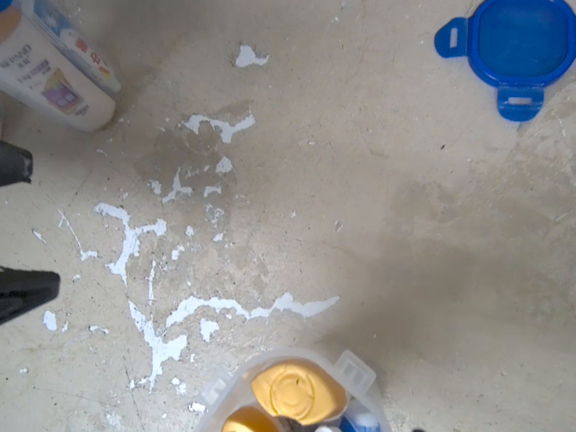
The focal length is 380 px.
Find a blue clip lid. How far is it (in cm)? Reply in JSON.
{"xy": [521, 40], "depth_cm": 30.2}
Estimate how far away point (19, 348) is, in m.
0.318
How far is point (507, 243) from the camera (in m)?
0.280
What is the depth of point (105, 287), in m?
0.318
